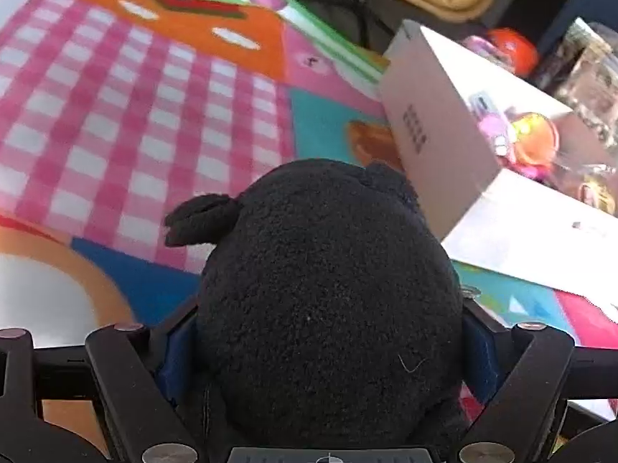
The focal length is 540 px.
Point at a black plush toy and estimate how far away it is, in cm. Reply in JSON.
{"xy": [326, 315], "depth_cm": 9.9}
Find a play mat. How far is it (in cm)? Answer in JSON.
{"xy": [97, 85], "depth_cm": 27.2}
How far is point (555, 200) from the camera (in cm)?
29.4
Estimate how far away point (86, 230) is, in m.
0.201
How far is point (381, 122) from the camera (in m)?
0.412
